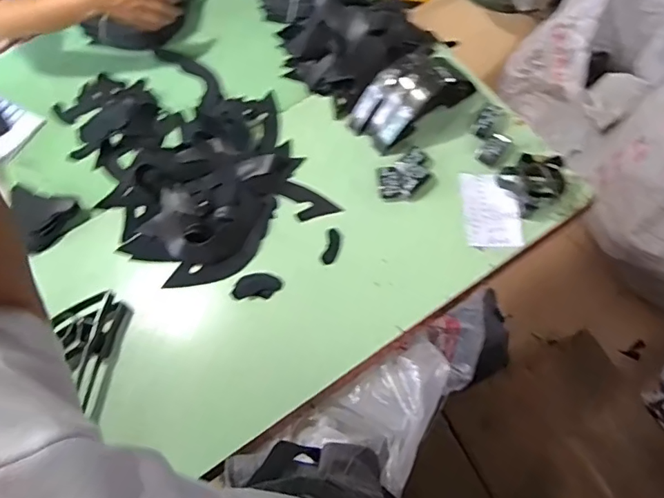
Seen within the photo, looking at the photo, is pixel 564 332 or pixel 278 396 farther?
pixel 564 332

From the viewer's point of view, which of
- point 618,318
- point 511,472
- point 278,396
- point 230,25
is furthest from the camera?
point 618,318

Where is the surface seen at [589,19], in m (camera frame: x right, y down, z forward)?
(0.703, -0.628, 1.342)

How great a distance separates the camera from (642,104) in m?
1.45

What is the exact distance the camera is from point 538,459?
1.39m

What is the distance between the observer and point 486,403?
4.856 feet

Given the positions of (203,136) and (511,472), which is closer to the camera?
(203,136)

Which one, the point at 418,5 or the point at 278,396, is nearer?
the point at 278,396

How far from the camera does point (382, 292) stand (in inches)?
34.52

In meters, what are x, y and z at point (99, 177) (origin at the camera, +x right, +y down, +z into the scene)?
(-0.469, -0.144, 0.989)

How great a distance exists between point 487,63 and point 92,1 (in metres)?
1.44

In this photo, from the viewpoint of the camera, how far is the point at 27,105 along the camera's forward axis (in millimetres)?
1036

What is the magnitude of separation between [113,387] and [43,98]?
65.7 centimetres

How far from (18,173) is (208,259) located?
1.428 ft

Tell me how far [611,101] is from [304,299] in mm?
1261

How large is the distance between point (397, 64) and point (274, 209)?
372 millimetres

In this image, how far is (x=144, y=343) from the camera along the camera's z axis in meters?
0.83

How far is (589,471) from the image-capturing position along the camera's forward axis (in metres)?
1.34

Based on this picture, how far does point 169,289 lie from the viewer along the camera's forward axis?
0.88 meters

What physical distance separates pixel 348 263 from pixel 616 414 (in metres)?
0.99

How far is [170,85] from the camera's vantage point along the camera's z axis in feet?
3.50

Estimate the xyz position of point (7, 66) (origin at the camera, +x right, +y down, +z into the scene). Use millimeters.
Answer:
(-714, -401, 1079)

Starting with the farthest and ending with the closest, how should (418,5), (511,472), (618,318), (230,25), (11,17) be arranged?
1. (418,5)
2. (618,318)
3. (511,472)
4. (230,25)
5. (11,17)
